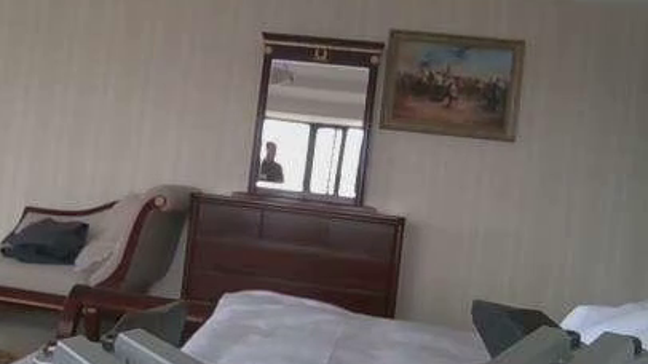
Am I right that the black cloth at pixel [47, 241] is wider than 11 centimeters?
Yes
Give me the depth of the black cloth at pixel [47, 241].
~335.7 centimeters
